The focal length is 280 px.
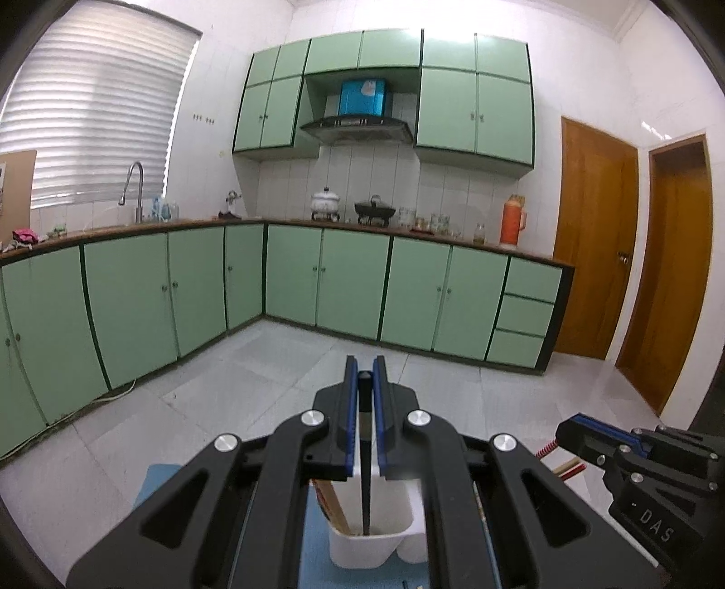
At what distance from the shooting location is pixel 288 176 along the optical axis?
2.364m

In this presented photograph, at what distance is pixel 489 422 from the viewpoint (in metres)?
1.172

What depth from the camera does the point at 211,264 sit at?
1473 millimetres

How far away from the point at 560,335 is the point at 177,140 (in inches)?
135.06

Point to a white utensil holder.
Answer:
(369, 546)

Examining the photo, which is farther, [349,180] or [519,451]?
[349,180]

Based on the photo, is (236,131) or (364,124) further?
(236,131)

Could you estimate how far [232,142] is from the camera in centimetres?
195.2

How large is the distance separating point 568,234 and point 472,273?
1.087m

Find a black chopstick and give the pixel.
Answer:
(365, 490)

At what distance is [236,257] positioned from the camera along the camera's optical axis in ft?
5.583

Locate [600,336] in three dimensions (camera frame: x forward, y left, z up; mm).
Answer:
(1850, -2171, -361)

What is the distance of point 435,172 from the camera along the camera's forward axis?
1998mm

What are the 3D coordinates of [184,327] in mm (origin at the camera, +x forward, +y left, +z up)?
(1311, 1002, -168)

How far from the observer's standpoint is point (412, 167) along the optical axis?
6.697 ft

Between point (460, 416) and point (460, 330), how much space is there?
2.044 feet

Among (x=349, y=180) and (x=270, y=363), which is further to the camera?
(x=349, y=180)

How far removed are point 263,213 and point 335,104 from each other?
1.253 metres

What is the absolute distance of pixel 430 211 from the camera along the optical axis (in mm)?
2086
